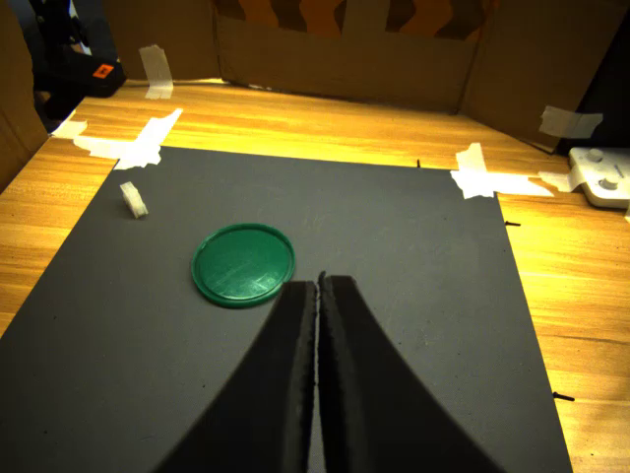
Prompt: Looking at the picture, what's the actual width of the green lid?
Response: 0.073 metres

